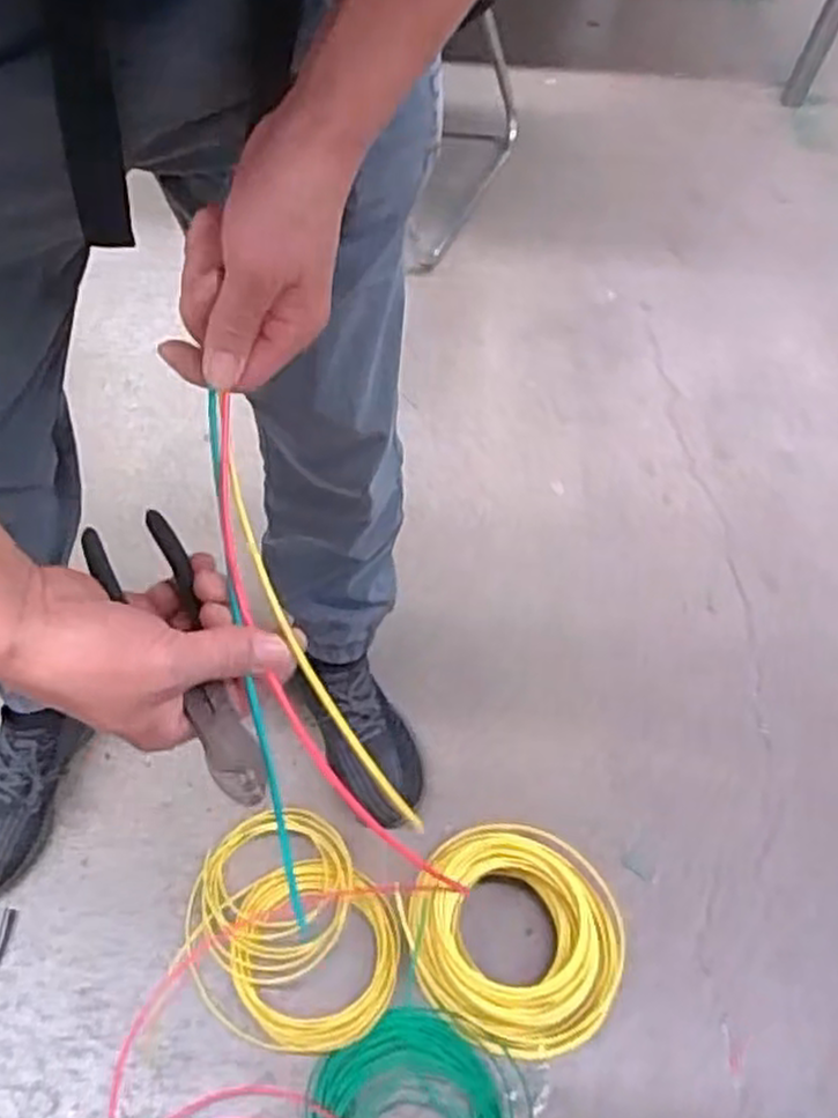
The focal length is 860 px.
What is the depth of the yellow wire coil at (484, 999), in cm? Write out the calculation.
Edges: (516, 825), (516, 1061)
True span: about 24.6 cm
Span in pixels = 1061 - 825 = 236 px
Depth = focal length * true span / span in pixels = 860 * 24.6 / 236 = 89.6 cm
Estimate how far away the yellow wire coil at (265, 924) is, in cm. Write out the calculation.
Edges: (293, 808), (293, 1056)
True span: about 26.8 cm
Span in pixels = 1056 - 808 = 248 px
Depth = focal length * true span / span in pixels = 860 * 26.8 / 248 = 92.9 cm
